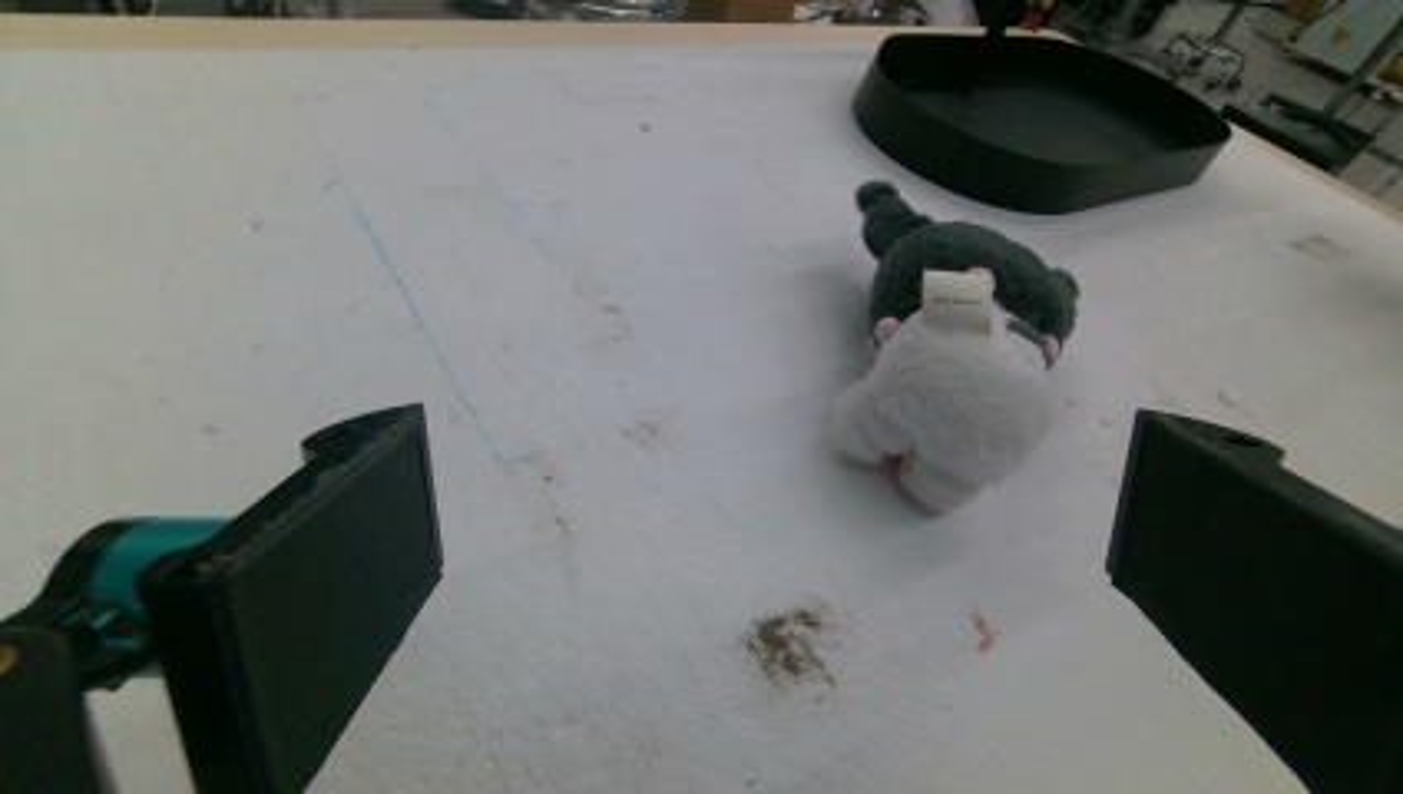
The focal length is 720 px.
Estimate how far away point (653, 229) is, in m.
0.29
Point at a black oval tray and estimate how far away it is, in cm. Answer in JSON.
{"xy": [1024, 120], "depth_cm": 48.0}
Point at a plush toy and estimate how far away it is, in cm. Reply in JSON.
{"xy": [941, 418], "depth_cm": 18.7}
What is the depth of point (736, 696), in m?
0.16
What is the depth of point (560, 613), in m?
0.17
